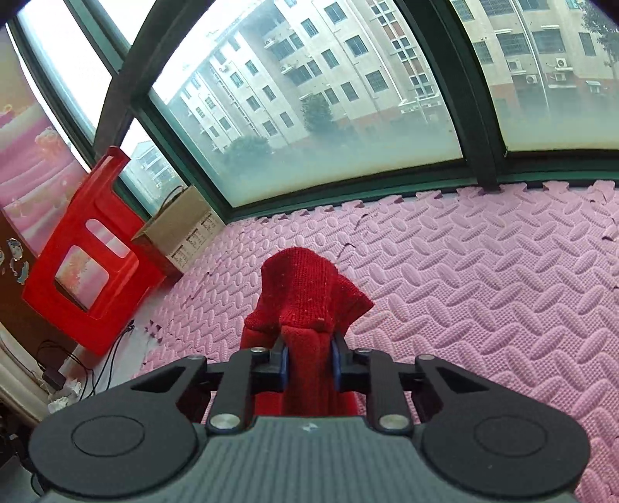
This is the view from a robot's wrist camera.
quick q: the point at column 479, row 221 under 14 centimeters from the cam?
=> no
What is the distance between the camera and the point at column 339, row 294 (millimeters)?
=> around 152 millimeters
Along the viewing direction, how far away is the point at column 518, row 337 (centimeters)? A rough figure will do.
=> around 15 centimeters
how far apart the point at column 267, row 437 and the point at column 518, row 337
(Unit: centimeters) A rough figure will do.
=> around 18 centimeters
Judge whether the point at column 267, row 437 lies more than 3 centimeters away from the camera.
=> yes
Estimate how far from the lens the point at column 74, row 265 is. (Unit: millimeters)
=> around 810 millimeters
